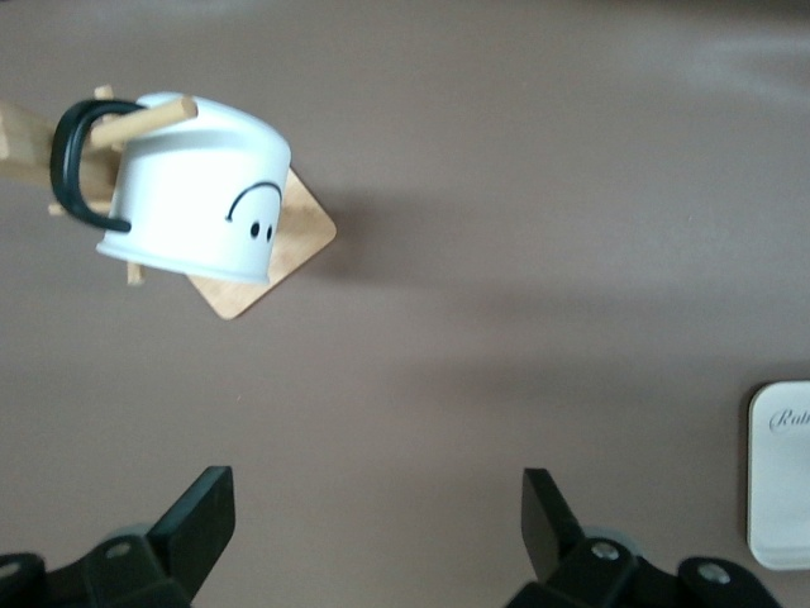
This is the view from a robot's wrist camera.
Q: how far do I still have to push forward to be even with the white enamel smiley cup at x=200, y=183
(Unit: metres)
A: 0.09 metres.
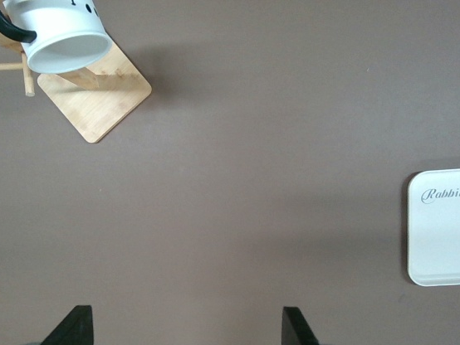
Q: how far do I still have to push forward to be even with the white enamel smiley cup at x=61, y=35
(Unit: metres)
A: 0.17 metres.
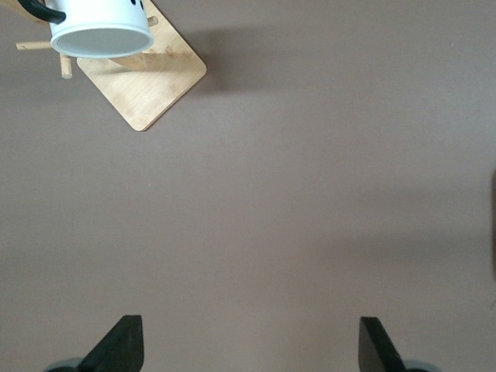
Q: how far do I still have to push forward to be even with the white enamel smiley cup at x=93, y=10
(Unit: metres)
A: 0.17 metres.
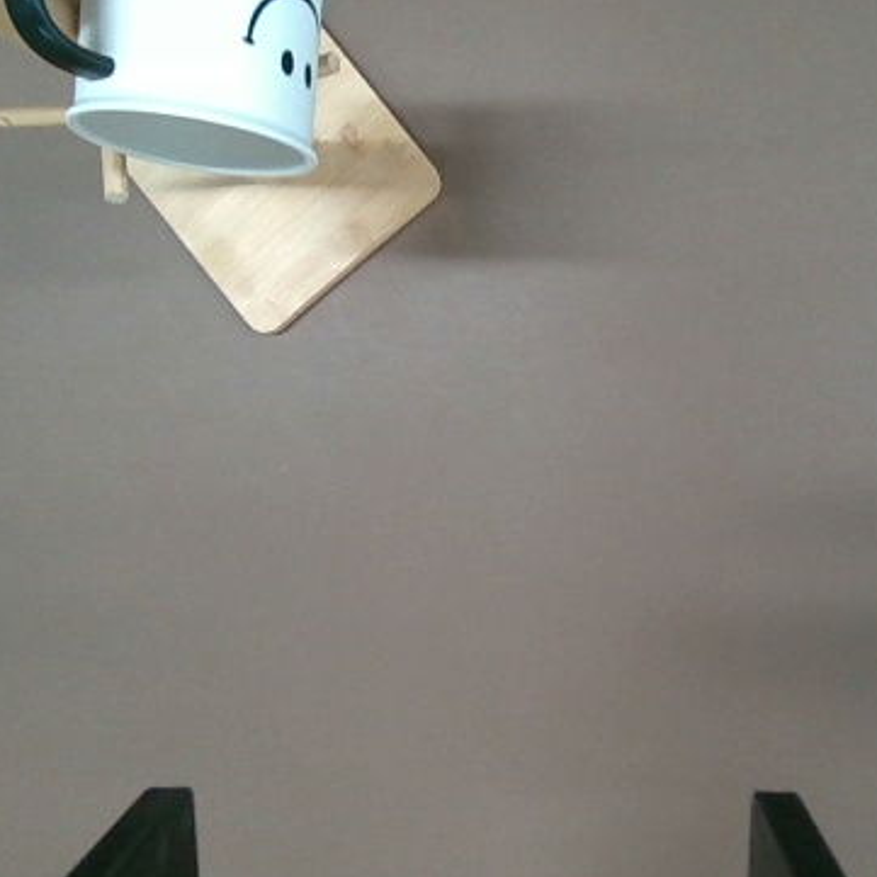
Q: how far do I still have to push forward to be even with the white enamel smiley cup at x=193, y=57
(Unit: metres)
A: 0.18 metres.
